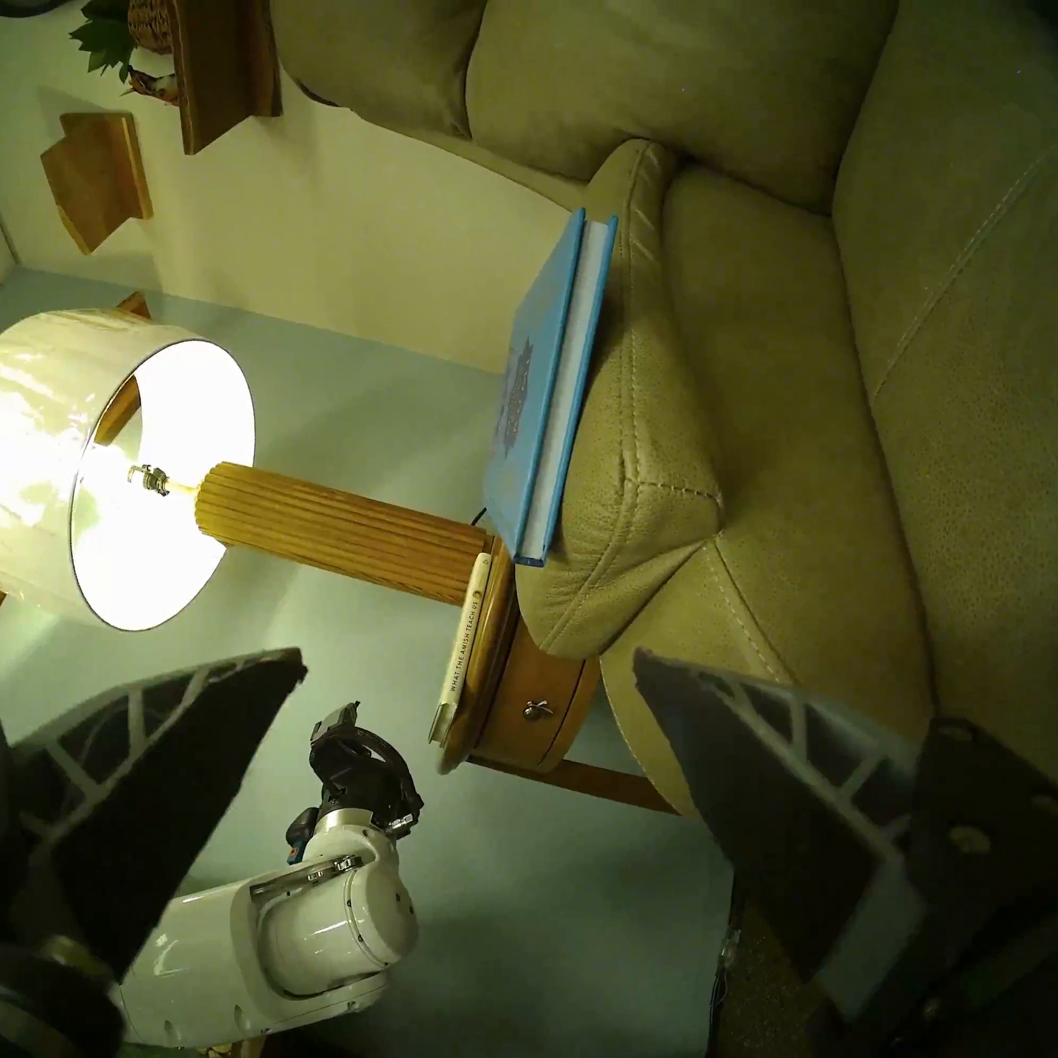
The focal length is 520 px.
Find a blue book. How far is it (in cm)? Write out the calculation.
Position in the image: (556, 317)
Endpoints: (510, 552), (578, 210)
Span in pixels = sqrt((578 - 510)**2 + (552 - 210)**2) = 349 px
True span ~ 15.7 cm
Depth = focal length * true span / span in pixels = 520 * 15.7 / 349 = 23.4 cm
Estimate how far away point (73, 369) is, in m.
0.581
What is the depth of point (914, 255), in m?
0.211
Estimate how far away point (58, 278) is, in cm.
155.1
